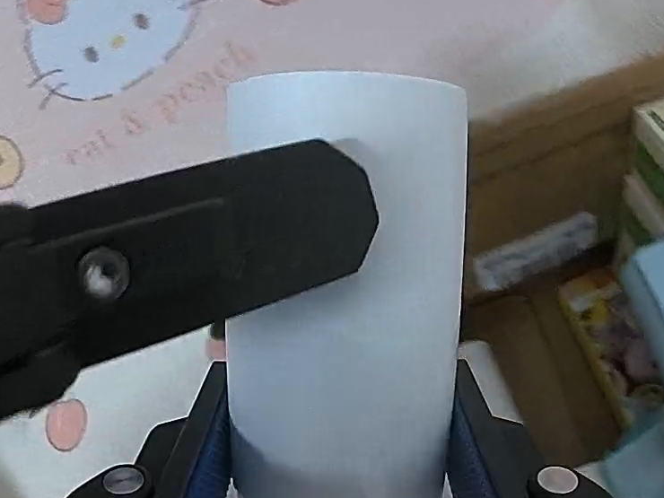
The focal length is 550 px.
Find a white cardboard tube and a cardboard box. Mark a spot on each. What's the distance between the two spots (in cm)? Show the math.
White cardboard tube: pixel (341, 375), depth ≈ 8.7 cm
Cardboard box: pixel (571, 172), depth ≈ 28.0 cm
Offset in the image plane ≈ 14.4 cm
Depth offset = 28.0 - 8.7 = 19.3 cm
Straight-line distance = sqrt(offset in the image plane^2 + depth offset^2) = sqrt(14.4^2 + 19.3^2) = 24.1 cm
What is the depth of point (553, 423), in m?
0.314
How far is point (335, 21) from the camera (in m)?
0.511
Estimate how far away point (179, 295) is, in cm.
6.4
